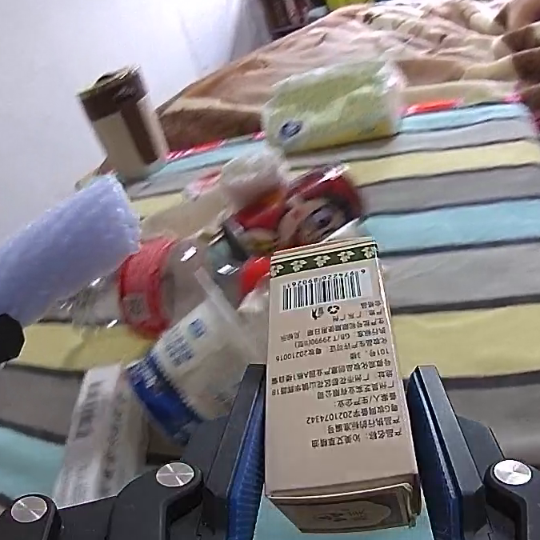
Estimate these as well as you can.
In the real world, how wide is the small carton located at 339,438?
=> 1.2 in
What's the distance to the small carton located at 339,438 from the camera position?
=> 3.7 in
